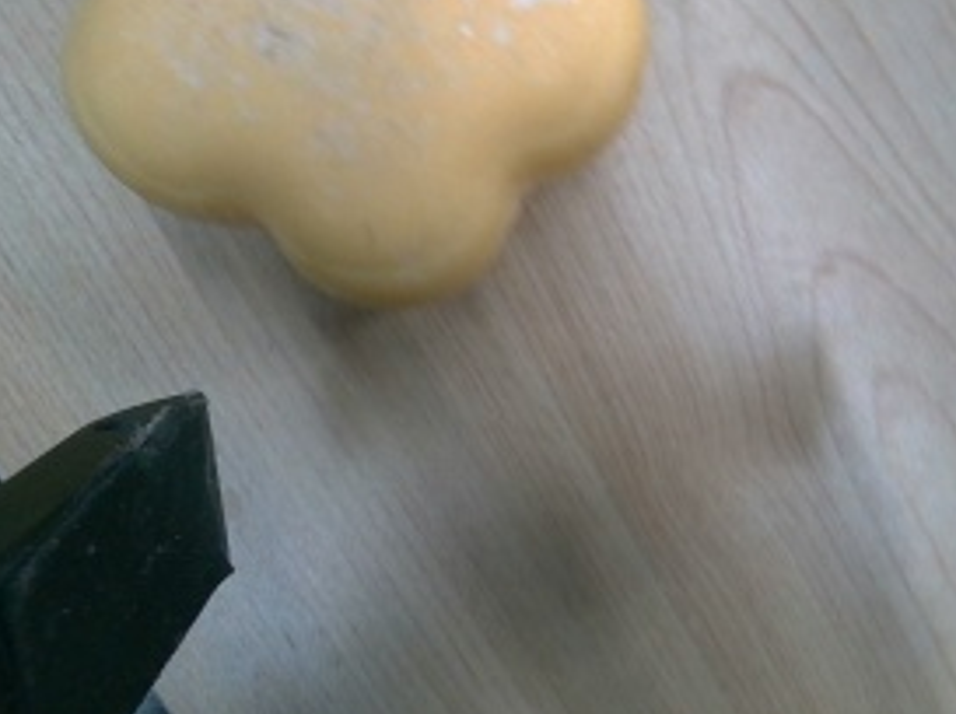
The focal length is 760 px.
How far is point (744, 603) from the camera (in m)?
0.126
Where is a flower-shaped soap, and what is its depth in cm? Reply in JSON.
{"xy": [348, 110], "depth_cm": 7.9}
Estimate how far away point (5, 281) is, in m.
0.115
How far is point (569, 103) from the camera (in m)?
0.082
